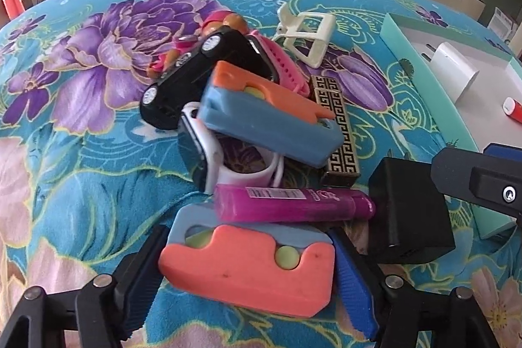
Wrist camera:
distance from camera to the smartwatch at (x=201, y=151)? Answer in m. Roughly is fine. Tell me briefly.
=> The camera is separated from the smartwatch at (x=201, y=151) by 0.11 metres.
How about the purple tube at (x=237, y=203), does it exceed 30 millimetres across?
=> no
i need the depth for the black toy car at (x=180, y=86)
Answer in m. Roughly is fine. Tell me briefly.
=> Along the camera's viewing axis, the black toy car at (x=180, y=86) is 0.13 metres out.
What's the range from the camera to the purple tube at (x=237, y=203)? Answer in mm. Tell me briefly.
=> The z-distance from the camera to the purple tube at (x=237, y=203) is 99 millimetres.
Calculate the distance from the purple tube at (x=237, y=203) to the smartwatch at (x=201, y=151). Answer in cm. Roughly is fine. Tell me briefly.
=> As the crow flies, the purple tube at (x=237, y=203) to the smartwatch at (x=201, y=151) is 3 centimetres.
